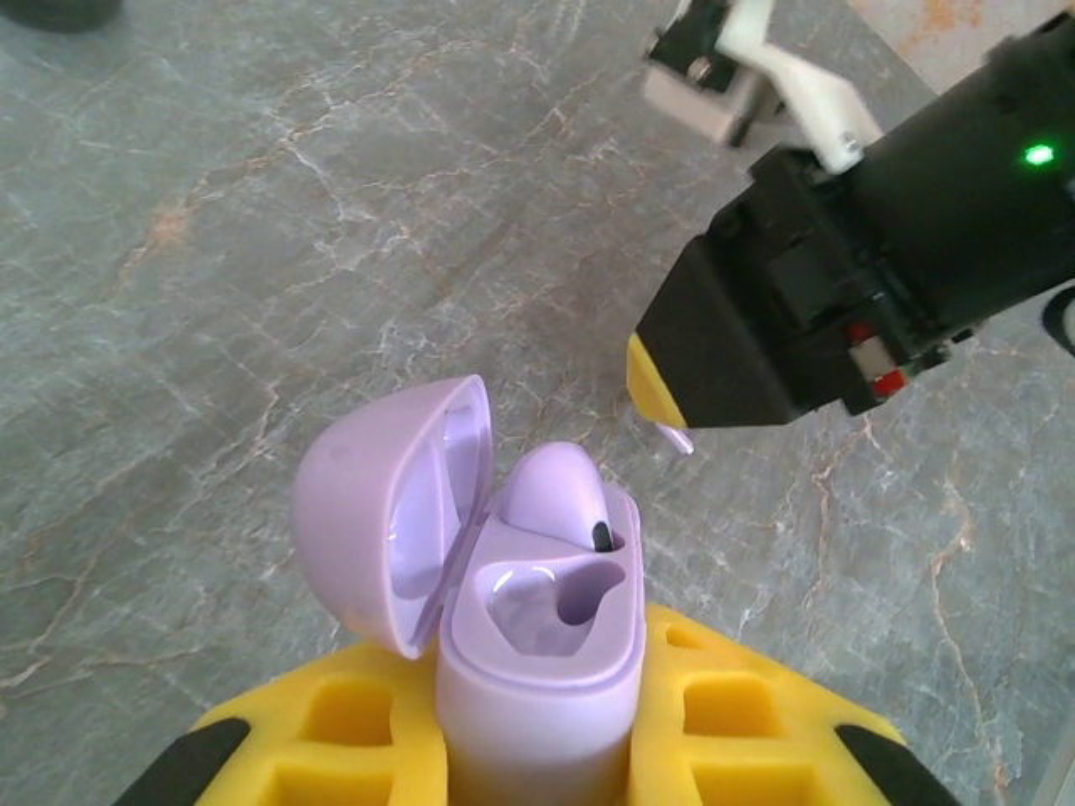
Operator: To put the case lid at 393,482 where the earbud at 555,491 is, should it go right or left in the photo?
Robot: right
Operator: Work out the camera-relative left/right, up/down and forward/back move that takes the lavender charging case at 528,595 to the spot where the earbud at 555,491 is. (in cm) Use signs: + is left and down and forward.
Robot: [-0.3, -1.1, 0.8]
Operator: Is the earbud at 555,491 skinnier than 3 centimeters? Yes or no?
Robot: Yes
